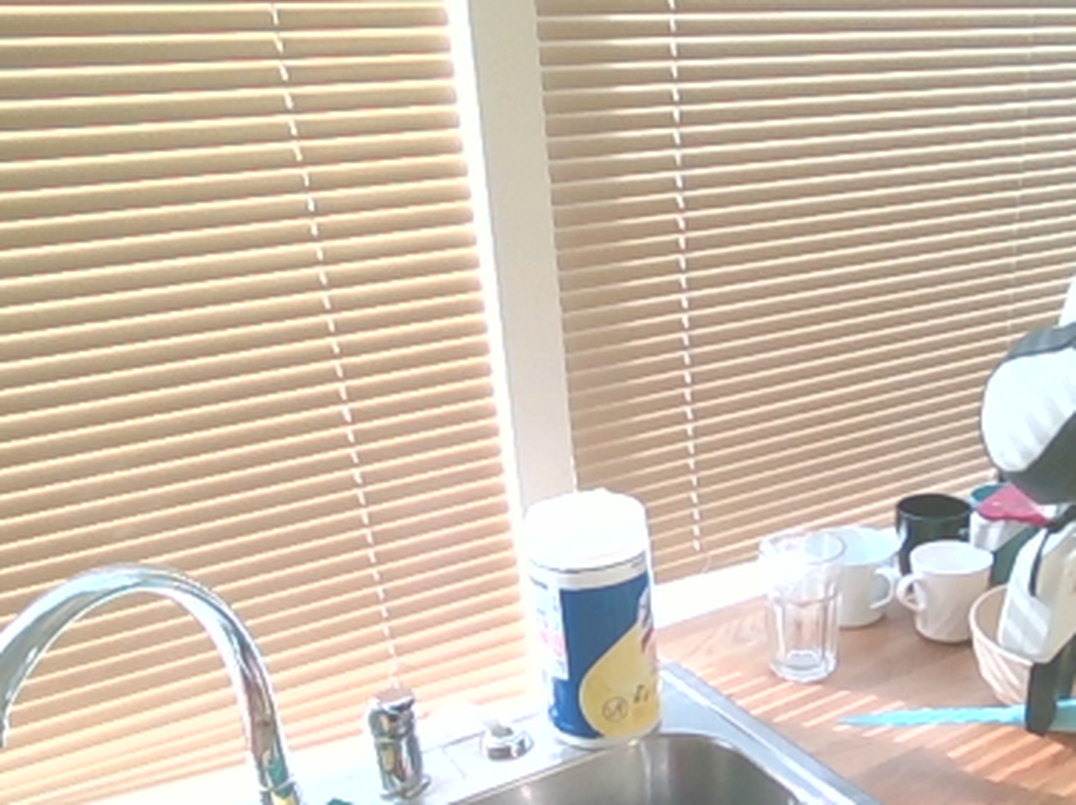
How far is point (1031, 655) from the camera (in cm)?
74.5
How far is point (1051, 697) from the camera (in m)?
0.835
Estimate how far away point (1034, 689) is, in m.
0.841
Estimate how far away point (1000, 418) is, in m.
0.643
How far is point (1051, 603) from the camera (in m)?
0.727
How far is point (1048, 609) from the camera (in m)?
0.728
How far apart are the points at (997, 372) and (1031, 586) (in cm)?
15.0
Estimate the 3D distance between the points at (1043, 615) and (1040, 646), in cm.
2.2
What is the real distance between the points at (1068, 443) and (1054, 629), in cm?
17.5
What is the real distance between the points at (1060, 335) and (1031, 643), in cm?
22.0
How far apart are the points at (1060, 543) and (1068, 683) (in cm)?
15.6
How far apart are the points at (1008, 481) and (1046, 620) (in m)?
0.125
